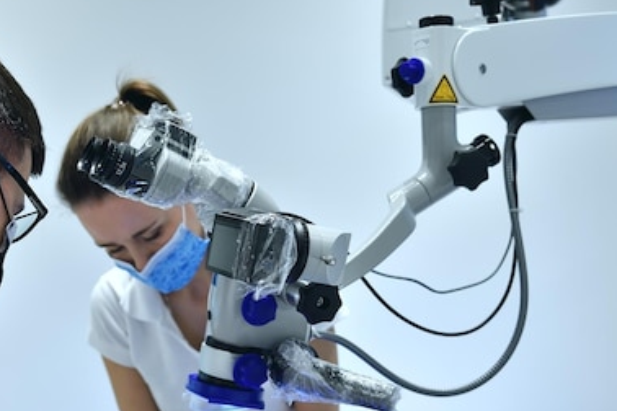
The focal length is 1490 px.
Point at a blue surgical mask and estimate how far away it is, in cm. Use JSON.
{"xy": [172, 261], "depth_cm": 213.1}
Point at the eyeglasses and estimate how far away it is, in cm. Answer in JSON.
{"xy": [30, 196], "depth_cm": 167.5}
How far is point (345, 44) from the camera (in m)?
2.884
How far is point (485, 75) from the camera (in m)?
1.563
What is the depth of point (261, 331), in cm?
148.6
